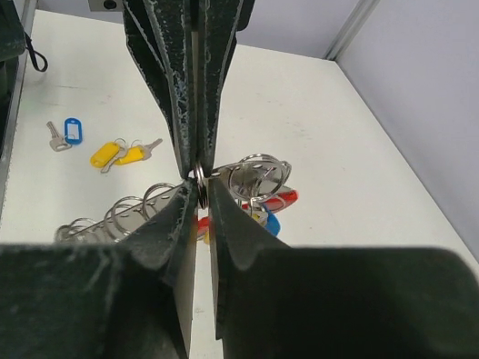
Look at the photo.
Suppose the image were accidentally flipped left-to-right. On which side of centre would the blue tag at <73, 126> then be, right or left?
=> Right.
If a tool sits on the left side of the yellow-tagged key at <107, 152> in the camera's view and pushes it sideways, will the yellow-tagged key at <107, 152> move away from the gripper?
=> No.
